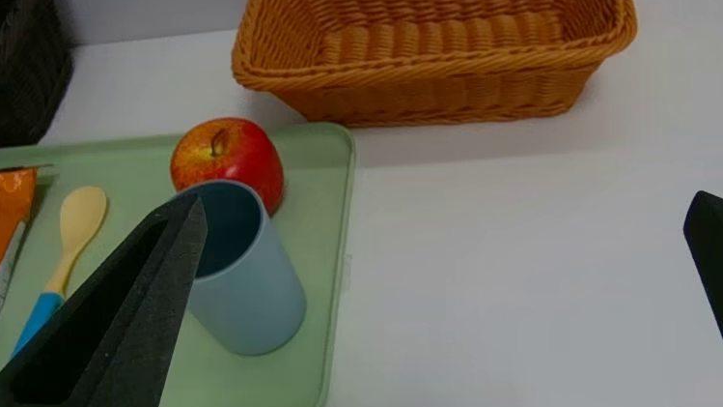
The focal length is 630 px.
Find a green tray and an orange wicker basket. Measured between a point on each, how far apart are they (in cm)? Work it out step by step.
Green tray: pixel (240, 398), depth ≈ 39.8 cm
Orange wicker basket: pixel (446, 21), depth ≈ 58.5 cm
Gap in the image plane ≈ 33.9 cm
Depth gap = 58.5 − 39.8 = 18.7 cm
Straight-line distance = √(gap in the image plane² + depth gap²) = √(33.9² + 18.7²) = 38.7 cm
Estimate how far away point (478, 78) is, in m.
0.45
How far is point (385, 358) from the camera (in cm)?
39.9
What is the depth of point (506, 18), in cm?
57.2
